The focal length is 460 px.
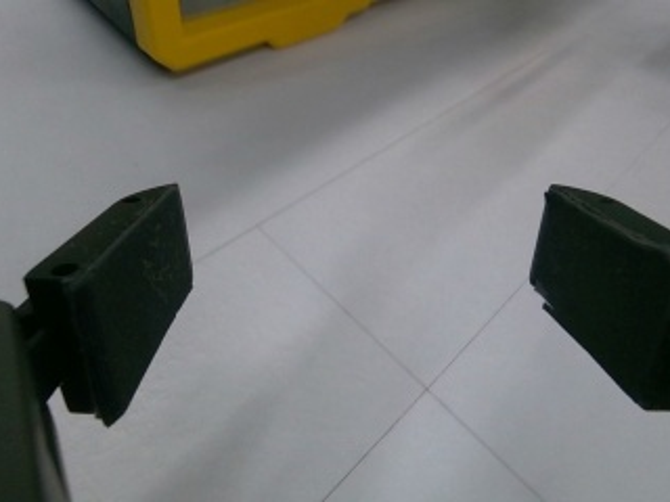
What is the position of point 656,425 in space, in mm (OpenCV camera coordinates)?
(115, 63, 163)

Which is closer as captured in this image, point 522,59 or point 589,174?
point 589,174

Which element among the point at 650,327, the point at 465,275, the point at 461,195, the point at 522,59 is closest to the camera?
the point at 650,327

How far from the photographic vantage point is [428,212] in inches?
8.21

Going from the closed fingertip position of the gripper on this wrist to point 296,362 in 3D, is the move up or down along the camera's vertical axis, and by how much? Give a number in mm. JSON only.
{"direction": "down", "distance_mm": 43}

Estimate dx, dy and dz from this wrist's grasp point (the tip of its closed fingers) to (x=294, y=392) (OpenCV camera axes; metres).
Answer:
(-0.017, 0.051, 0.042)

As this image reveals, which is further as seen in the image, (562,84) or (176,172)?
(562,84)

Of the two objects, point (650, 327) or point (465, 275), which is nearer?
point (650, 327)

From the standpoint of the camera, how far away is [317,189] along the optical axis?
0.678 ft

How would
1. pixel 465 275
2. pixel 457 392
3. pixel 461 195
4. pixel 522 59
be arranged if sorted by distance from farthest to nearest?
1. pixel 522 59
2. pixel 461 195
3. pixel 465 275
4. pixel 457 392

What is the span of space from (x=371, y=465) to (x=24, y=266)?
0.14 metres

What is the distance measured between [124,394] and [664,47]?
442mm

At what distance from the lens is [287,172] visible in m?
0.21

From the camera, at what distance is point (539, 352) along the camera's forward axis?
6.81 inches

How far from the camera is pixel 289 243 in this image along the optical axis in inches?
7.32

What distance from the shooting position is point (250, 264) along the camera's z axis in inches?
6.97

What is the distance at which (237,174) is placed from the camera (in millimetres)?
205

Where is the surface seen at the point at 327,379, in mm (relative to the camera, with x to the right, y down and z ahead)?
(-3, 44, 154)

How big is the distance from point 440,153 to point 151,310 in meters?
0.18

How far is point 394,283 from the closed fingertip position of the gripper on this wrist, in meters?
0.08

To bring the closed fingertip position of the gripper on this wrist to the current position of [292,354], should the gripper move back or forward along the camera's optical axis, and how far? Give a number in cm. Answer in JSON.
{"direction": "forward", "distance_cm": 5.0}

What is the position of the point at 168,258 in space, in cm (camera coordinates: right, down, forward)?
(-3.5, 0.2, 9.4)

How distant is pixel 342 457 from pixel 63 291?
102 mm

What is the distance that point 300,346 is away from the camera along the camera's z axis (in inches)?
6.28

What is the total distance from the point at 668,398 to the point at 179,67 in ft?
0.78

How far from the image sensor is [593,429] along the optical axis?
0.16m

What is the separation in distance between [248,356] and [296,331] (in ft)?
0.06
